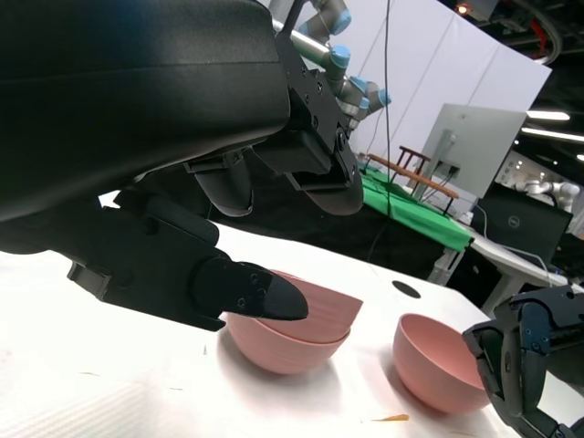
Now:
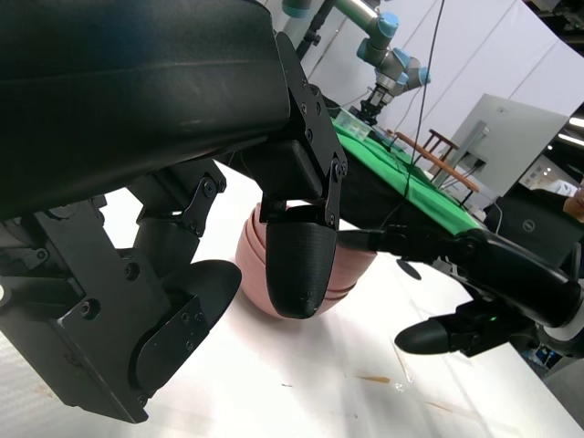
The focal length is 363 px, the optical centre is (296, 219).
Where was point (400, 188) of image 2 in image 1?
[382, 208]
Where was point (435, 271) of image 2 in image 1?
[433, 285]
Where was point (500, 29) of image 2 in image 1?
[445, 43]
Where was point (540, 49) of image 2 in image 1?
[485, 56]
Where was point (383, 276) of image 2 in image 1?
[382, 301]
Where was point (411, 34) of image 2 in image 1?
[364, 61]
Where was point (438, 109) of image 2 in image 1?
[403, 125]
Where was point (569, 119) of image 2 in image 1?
[528, 114]
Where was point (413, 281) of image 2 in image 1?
[413, 300]
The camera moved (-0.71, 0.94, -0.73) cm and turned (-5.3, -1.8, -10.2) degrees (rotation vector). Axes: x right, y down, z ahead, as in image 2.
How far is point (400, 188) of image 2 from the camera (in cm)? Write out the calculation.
Same point in image 1: (382, 208)
Lens distortion: small
Corrected for the turn = (382, 208) rotated by (5.3, 1.8, 10.2) degrees = (398, 191)
Shift in y = 191 - 188 = 3 px, too small to triangulate
Depth ≈ 105.5 cm
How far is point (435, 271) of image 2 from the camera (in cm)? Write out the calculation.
Same point in image 1: (433, 285)
Lens distortion: small
Corrected for the turn = (433, 285) rotated by (5.3, 1.8, 10.2) degrees = (433, 276)
Shift in y = 276 - 271 = 5 px, too small to triangulate
Depth ≈ 79.6 cm
